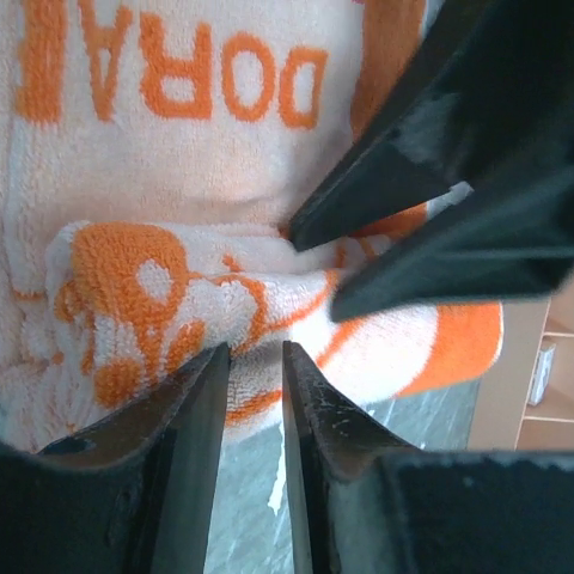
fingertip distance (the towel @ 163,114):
3 inches
